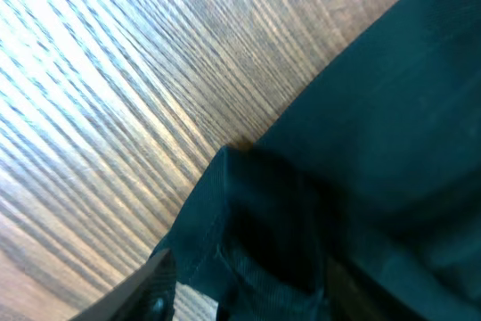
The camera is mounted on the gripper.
Looking at this frame, how far are the fingertips from the limp black fabric garment near <382, 184>? Measure in inches. No need to be exact. Format: JSON Answer: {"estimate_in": 3}
